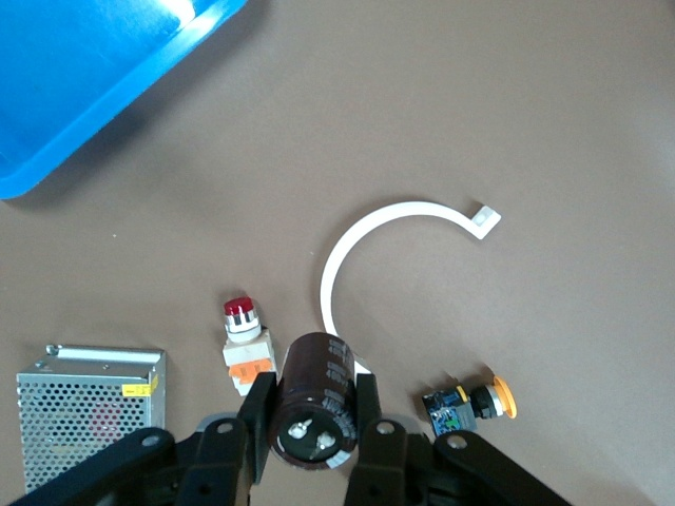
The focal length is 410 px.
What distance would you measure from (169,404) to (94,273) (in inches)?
5.25

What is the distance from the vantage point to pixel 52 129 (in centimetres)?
30.7

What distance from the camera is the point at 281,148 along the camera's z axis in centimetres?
33.0

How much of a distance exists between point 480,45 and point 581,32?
0.087 m

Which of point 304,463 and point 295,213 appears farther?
point 295,213

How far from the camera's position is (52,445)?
0.327 m

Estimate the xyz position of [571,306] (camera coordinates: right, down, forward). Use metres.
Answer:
(0.221, 0.047, 0.389)

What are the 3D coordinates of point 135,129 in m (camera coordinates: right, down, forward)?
(-0.159, -0.100, 0.314)

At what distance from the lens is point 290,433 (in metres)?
0.134

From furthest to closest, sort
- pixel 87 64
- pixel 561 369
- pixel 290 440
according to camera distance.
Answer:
pixel 561 369 > pixel 87 64 > pixel 290 440

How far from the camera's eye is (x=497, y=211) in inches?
14.19

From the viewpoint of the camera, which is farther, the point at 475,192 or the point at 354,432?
the point at 475,192

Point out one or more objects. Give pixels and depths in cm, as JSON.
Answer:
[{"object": "white-orange connector", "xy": [244, 346], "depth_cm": 33.3}, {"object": "capacitor", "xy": [313, 399], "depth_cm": 13.4}, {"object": "perforated metal box", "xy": [90, 405], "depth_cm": 32.3}, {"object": "black-and-blue button", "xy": [470, 401], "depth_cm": 38.4}]

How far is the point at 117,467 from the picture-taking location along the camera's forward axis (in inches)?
3.89

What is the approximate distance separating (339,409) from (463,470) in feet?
0.152

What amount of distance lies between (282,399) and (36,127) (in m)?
0.304

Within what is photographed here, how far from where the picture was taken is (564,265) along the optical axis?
0.379 m

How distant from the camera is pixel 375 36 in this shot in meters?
0.318
